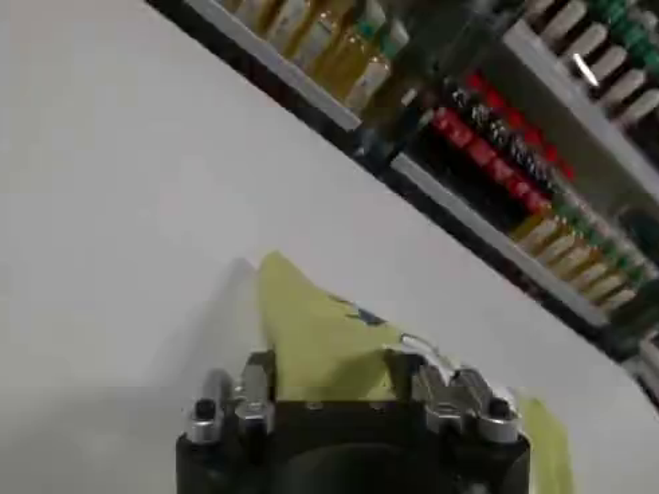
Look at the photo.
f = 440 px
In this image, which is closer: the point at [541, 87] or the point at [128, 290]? the point at [128, 290]
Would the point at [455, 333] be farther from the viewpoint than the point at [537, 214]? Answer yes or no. no
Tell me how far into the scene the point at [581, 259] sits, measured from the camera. 1.28 meters
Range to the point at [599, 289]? 1.34 meters
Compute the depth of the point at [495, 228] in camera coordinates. 1.20 meters
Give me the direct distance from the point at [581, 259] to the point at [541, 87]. 0.50 meters
